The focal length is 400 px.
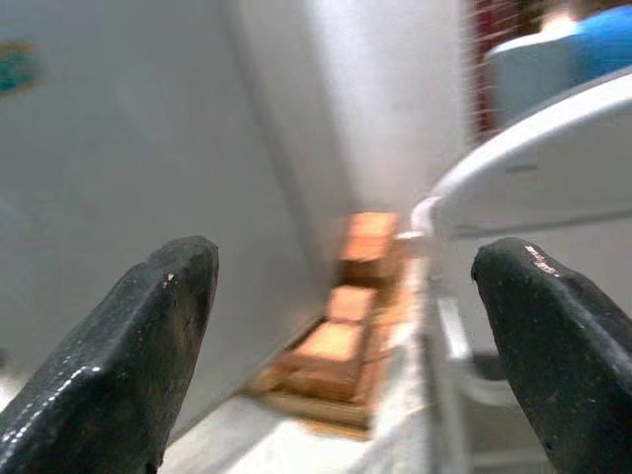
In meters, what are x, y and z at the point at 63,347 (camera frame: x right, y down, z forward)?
(-0.039, 0.018, 0.061)

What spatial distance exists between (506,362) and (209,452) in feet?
3.155

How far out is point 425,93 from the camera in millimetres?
869

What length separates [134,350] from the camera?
2.41 inches

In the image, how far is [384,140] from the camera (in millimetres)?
961

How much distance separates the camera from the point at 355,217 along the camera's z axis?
1012 millimetres

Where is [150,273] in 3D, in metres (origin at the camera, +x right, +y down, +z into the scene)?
(-0.031, 0.007, 0.074)

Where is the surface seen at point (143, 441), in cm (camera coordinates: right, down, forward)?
(-2.9, 3.5, 6.6)

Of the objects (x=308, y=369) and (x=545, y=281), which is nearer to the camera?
(x=545, y=281)

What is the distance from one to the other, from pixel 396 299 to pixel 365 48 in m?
0.586

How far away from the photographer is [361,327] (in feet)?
2.646

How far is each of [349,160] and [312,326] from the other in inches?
16.75

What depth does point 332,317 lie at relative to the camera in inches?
33.36

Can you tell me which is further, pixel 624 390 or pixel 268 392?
pixel 268 392

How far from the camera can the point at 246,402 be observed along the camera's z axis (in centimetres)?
96.2

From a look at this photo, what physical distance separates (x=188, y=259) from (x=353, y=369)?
74.4 cm

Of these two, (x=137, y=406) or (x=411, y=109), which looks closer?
(x=137, y=406)

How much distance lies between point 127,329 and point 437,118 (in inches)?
36.36

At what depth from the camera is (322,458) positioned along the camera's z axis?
2.664 ft

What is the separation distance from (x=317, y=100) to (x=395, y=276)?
1.514 feet

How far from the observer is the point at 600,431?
61mm
